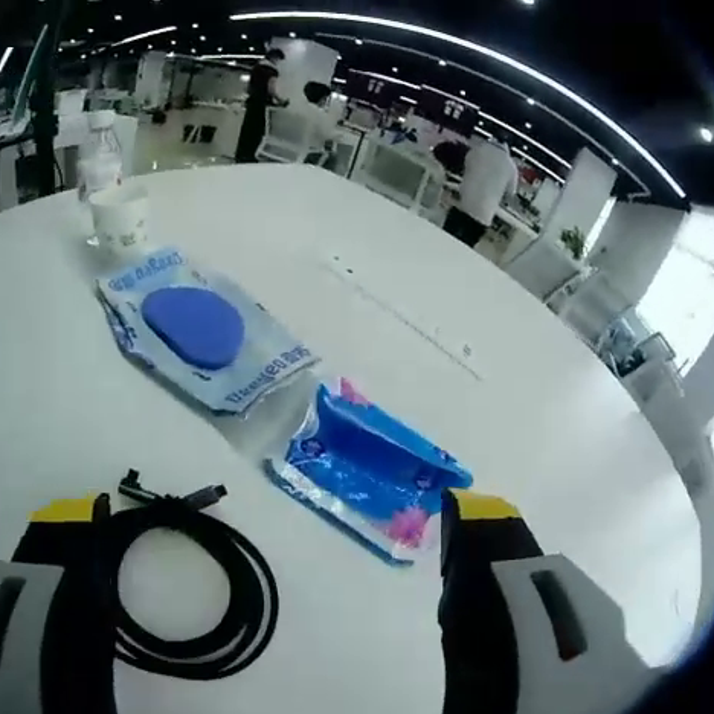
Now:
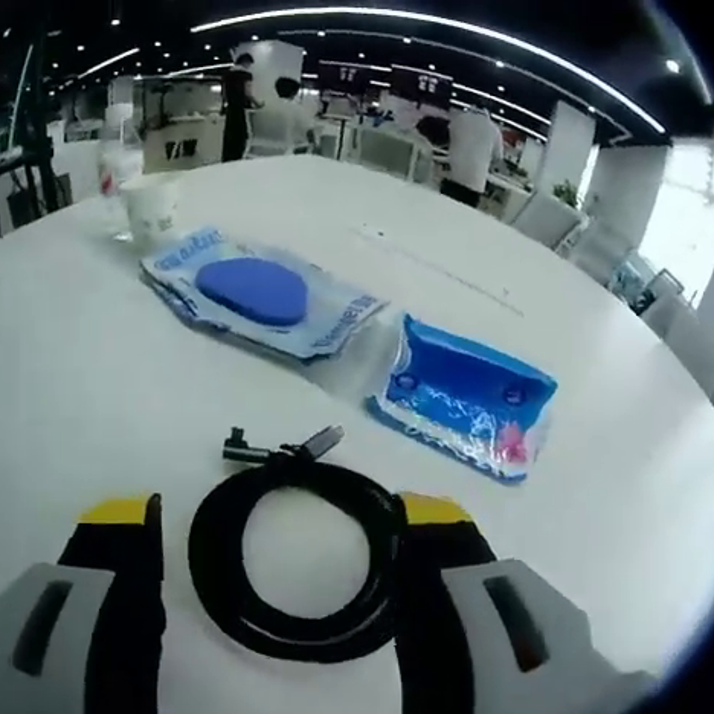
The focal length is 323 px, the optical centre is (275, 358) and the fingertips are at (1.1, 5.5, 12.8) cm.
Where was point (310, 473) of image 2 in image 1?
[189, 521]
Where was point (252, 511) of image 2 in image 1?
[132, 544]
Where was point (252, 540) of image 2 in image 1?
[131, 567]
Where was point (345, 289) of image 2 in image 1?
[281, 337]
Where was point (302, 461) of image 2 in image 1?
[184, 509]
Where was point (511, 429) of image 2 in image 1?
[413, 513]
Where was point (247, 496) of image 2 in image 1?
[130, 531]
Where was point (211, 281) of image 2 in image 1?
[154, 310]
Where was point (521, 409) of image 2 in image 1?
[428, 494]
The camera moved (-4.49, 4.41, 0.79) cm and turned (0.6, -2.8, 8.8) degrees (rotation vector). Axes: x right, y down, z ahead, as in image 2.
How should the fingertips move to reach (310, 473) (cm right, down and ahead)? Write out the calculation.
Same point in image 1: (189, 521)
Lens distortion: too large to triangulate
Depth ≈ 15.7 cm
Right of the camera ≈ 1.8 cm
Down from the camera ≈ 5.9 cm
Offset = (right, down, depth) − fingertips = (1.8, 5.9, 15.7) − (1.1, 5.5, 12.8) = (0.7, 0.4, 2.9) cm
Between the fingers? no
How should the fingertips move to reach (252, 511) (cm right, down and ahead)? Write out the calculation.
Same point in image 1: (132, 544)
Lens distortion: too large to triangulate
Depth ≈ 15.0 cm
Right of the camera ≈ -1.1 cm
Down from the camera ≈ 7.7 cm
Offset = (right, down, depth) − fingertips = (-1.1, 7.7, 15.0) − (1.1, 5.5, 12.8) = (-2.2, 2.2, 2.2) cm
Between the fingers? no
